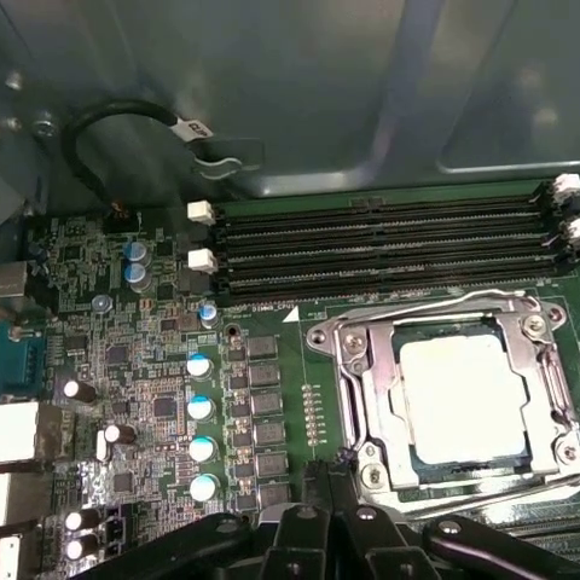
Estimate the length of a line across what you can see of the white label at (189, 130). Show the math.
Physical size ≈ 1.1 cm
Endpoints: (175, 133), (207, 127)
Size in the image = √((207 − 175)² + (133 − 127)²) = 33 px
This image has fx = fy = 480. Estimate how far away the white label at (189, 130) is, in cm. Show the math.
Depth = focal length × physical size ÷ size in the image = 480 × 1.1 ÷ 33 = 16.0 cm
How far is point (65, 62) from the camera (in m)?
0.132
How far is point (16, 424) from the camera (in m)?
0.143
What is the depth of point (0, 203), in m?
0.140
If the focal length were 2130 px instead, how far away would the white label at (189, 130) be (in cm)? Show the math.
Depth = focal length × physical size ÷ size in the image = 2130 × 1.1 ÷ 33 = 71.0 cm
